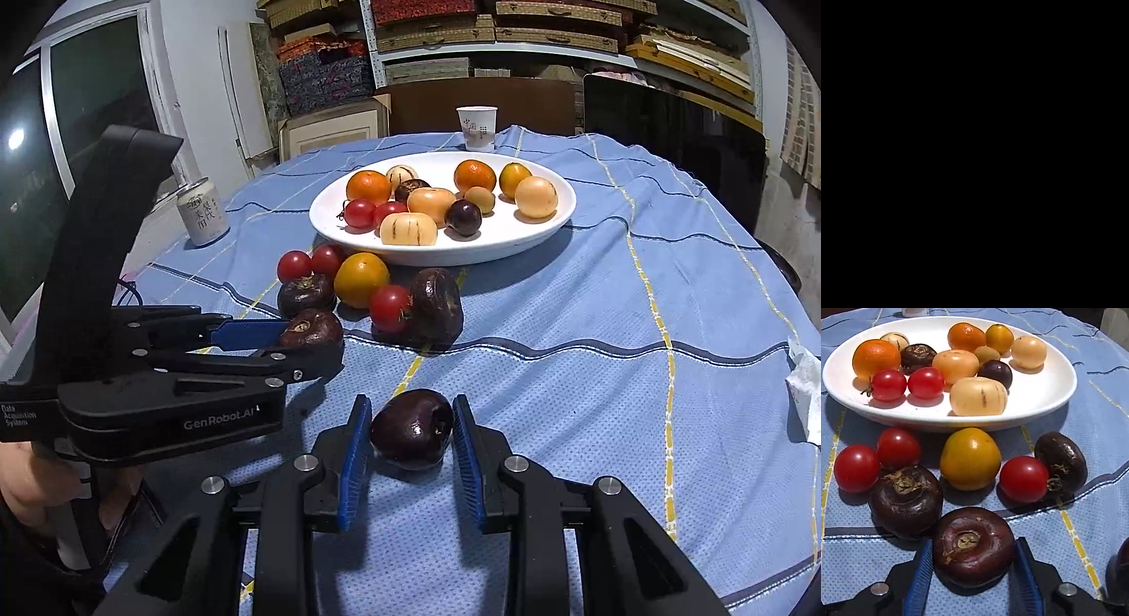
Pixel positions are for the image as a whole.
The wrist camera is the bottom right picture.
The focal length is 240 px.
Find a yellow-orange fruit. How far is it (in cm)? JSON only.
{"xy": [970, 458], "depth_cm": 13.4}
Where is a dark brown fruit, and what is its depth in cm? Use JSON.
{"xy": [974, 546], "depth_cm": 11.3}
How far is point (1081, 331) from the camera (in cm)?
42.1
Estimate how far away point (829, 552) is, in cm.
12.0
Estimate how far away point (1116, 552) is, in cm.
13.2
